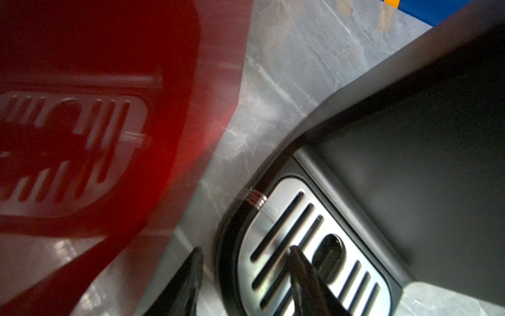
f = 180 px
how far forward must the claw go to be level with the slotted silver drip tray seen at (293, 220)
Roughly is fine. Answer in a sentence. The slotted silver drip tray is 2 centimeters ahead.
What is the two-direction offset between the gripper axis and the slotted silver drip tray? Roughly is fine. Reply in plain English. Needs 3 centimeters to the right and 1 centimeter up to point at the slotted silver drip tray.
